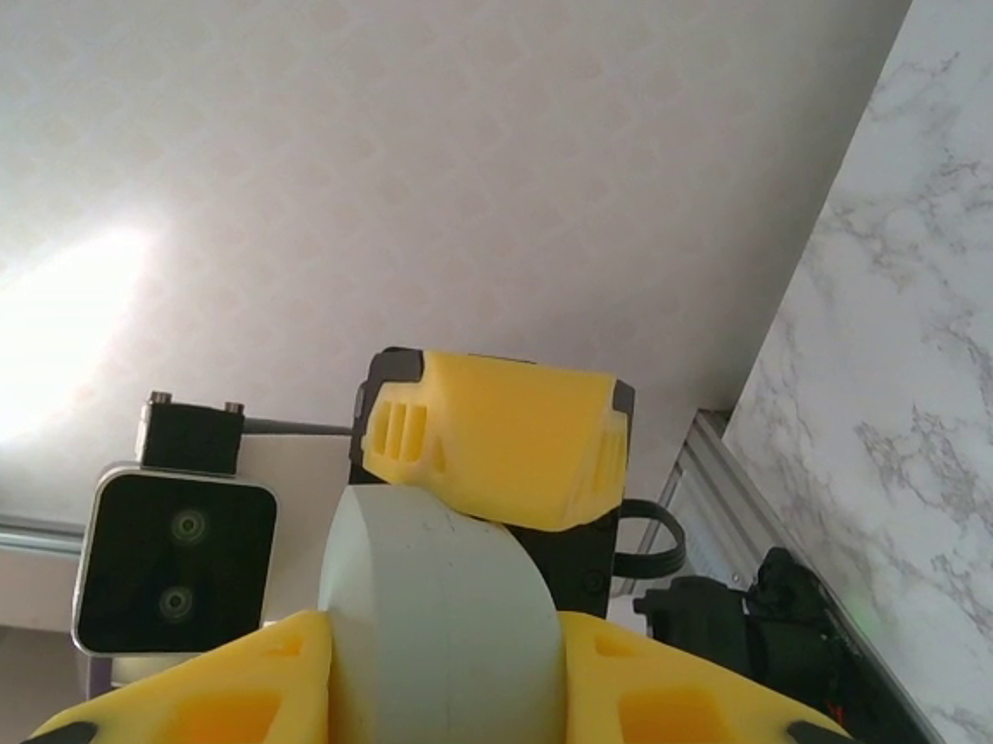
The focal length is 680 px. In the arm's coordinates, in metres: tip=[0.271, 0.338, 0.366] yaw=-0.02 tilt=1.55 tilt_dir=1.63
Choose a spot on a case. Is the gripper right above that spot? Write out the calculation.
Case: pixel (441, 651)
Where the gripper would land: (443, 647)
Offset right in the picture ≈ 0.011 m
Offset up in the picture ≈ -0.011 m
Picture right, in the arm's axes = (cos(yaw), sin(yaw)) = (cos(-0.02), sin(-0.02)) = (1.000, -0.020)
Picture up, in the arm's axes = (-sin(yaw), cos(yaw)) = (0.020, 1.000)
Move = offset right · picture right + offset up · picture up = 0.011 · (1.000, -0.020) + (-0.011) · (0.020, 1.000) = (0.011, -0.011) m
Goal = tip + move = (0.271, 0.338) + (0.011, -0.011) = (0.282, 0.327) m
Distance to move = √(0.011² + (-0.011)²) = 0.016 m
Lined up (within 0.02 m)? 0.016 < 0.02, so yes
